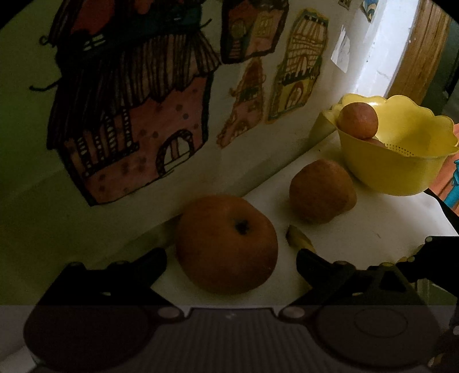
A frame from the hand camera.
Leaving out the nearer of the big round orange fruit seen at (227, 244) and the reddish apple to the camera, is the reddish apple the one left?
yes

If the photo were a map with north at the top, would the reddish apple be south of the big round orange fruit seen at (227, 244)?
no

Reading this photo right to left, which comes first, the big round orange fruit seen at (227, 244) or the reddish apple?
the reddish apple

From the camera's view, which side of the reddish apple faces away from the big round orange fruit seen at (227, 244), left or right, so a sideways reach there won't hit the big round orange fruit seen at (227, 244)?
right

